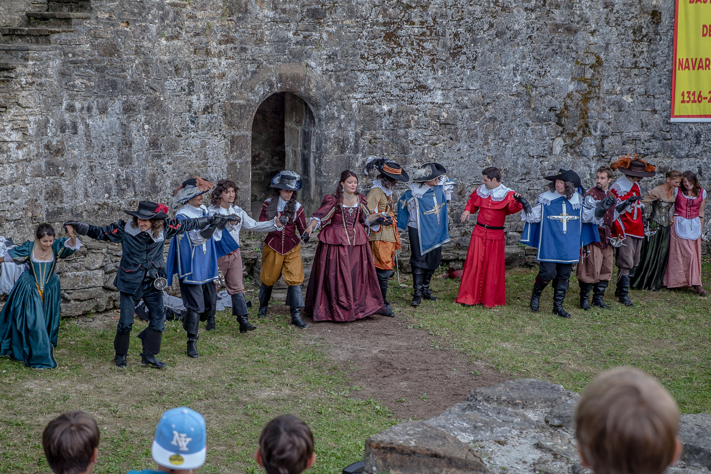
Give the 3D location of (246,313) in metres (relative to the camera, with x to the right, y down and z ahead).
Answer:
(-1.13, 0.80, 8.03)

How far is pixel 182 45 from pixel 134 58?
0.62 meters

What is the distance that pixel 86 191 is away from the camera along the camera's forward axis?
8303mm

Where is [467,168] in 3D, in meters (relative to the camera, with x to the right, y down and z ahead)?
(1.54, -0.94, 10.67)

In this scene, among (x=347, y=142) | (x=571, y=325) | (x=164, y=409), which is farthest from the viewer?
(x=347, y=142)

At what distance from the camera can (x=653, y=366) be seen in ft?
23.7

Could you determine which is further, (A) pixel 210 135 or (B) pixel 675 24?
(B) pixel 675 24

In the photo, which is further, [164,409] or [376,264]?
[376,264]

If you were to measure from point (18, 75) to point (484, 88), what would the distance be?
5904mm

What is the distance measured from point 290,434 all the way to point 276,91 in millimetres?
7227

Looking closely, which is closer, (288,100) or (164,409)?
(164,409)

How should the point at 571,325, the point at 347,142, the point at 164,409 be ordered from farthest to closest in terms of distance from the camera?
the point at 347,142
the point at 571,325
the point at 164,409

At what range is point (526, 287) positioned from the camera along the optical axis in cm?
1015

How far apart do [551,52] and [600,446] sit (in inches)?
375

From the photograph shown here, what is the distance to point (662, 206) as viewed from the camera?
11443 millimetres

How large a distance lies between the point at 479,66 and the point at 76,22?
520cm

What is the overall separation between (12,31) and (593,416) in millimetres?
7906

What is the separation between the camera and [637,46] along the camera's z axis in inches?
429

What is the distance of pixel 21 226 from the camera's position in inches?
307

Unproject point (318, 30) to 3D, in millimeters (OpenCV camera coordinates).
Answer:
(-466, -2594, 9619)

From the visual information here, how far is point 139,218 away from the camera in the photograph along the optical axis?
22.1ft

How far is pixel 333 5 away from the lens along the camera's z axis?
9.66m

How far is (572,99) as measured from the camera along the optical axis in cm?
1087
